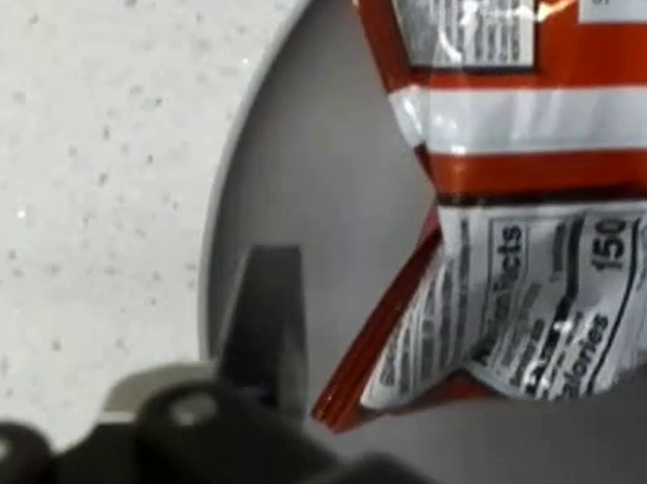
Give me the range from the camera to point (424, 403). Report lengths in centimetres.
24.1 cm
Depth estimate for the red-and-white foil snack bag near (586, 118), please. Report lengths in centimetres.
21.0 cm
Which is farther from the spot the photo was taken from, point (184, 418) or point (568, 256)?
point (568, 256)
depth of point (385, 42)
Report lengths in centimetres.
21.9 cm
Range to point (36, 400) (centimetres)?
30.3 cm
